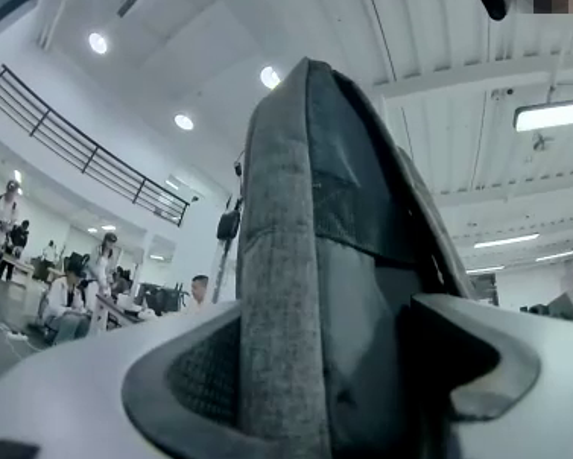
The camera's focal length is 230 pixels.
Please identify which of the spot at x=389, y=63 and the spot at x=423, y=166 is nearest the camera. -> The spot at x=389, y=63
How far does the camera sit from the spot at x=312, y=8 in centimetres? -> Approximately 99.7 centimeters
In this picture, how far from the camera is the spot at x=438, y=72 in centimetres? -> Approximately 114.3 centimeters
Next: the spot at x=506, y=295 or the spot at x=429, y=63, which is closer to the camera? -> The spot at x=429, y=63
